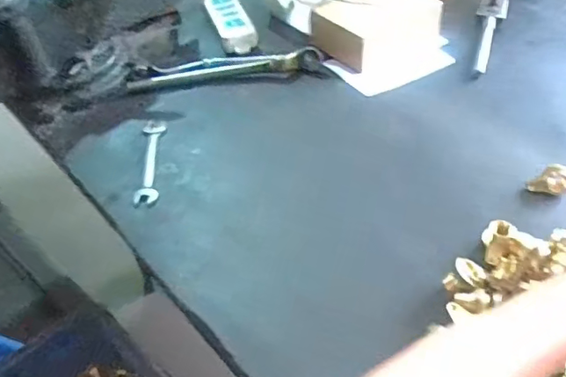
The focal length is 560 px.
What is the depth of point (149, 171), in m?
0.695
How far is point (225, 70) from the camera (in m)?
0.811
